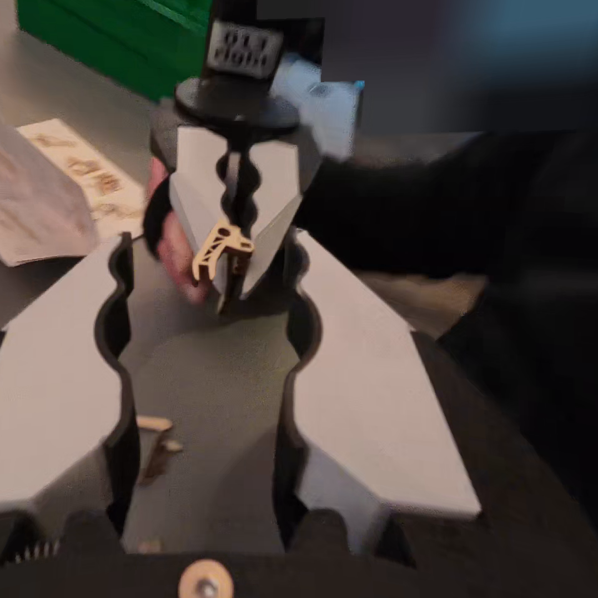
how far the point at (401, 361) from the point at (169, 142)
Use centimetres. 16.7
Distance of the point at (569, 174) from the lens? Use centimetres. 30.5
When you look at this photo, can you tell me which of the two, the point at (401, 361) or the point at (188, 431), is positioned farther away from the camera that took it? point at (188, 431)
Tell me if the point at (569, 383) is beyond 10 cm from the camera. Yes.
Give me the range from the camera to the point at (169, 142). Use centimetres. 20.7
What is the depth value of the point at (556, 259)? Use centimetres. 29.2
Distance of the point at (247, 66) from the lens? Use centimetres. 25.7
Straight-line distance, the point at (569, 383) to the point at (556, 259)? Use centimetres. 8.4
